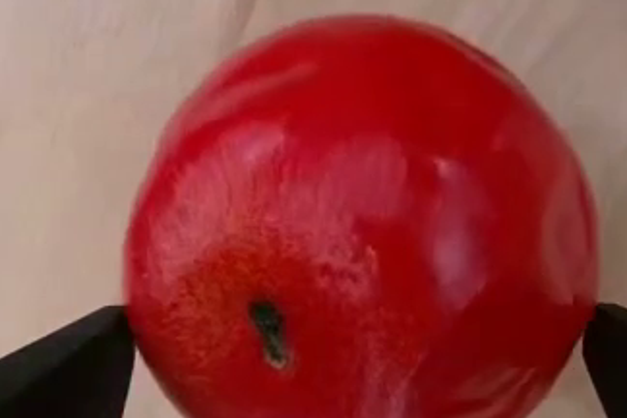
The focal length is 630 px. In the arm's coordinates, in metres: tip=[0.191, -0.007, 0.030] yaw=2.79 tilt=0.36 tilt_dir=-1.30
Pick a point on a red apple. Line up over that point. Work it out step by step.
Red apple: at (357, 250)
Going straight down, the gripper lands at: (357, 335)
Offset right in the picture ≈ 0.002 m
Offset up in the picture ≈ 0.017 m
Picture right, in the arm's axes = (cos(yaw), sin(yaw)) = (cos(2.79), sin(2.79)) = (-0.939, 0.344)
Picture up, in the arm's axes = (-sin(yaw), cos(yaw)) = (-0.344, -0.939)
Move = offset right × picture right + offset up × picture up = 0.002 × (-0.939, 0.344) + 0.017 × (-0.344, -0.939) = (-0.008, -0.015) m
New position = tip + move = (0.191, -0.007) + (-0.008, -0.015) = (0.183, -0.022) m
Length of the move = √((-0.008)² + (-0.015)²) = 0.017 m
Lined up already (within 0.02 m)? 0.017 < 0.02, so yes
